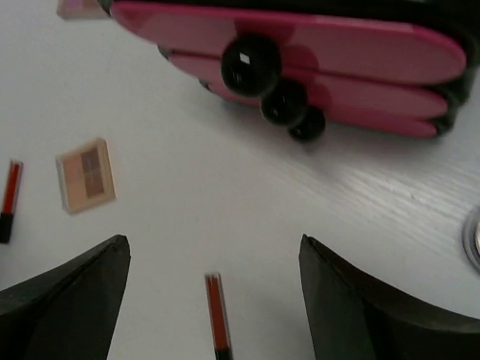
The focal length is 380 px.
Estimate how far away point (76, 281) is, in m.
0.098
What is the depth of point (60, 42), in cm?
45.4
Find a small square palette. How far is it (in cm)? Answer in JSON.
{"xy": [83, 168], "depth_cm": 41.7}
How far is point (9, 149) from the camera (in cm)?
47.7
